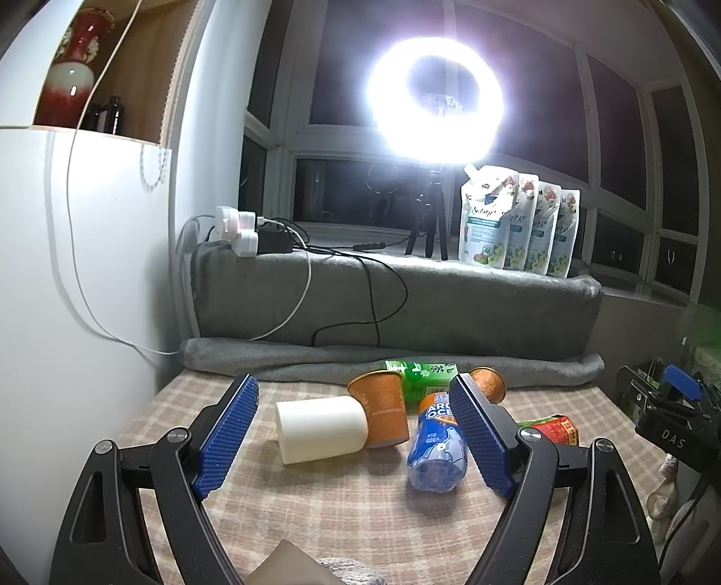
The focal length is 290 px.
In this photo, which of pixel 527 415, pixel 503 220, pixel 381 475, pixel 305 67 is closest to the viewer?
pixel 381 475

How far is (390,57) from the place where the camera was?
16.22 inches

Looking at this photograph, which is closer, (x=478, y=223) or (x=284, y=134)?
(x=478, y=223)

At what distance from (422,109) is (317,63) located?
856 millimetres

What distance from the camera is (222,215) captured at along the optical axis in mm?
415

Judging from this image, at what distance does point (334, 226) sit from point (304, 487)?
1.084 m

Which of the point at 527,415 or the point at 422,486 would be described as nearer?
the point at 422,486

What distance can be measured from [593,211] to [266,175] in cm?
167.3

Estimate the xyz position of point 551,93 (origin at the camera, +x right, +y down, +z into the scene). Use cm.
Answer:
(103.6, -108.2, 99.9)

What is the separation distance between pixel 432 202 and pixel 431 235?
6.7 cm

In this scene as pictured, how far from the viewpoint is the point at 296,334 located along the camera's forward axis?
1.580 feet

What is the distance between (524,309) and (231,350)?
0.522m

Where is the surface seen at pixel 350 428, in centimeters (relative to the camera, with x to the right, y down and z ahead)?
(-1.0, 14.8, 28.6)

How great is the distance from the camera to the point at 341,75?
995 mm

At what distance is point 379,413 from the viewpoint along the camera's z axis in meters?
0.308

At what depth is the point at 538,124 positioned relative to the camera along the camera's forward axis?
41.74 inches

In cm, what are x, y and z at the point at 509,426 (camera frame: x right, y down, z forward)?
(4.9, 4.3, 7.7)

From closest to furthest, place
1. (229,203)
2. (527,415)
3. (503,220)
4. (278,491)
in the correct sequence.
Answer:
1. (278,491)
2. (527,415)
3. (503,220)
4. (229,203)

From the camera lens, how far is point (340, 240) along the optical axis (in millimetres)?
1162

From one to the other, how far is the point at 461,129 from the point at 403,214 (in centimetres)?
74.2

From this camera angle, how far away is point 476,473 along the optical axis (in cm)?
27.6

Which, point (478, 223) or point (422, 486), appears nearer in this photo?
point (422, 486)

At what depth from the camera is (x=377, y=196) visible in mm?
1205
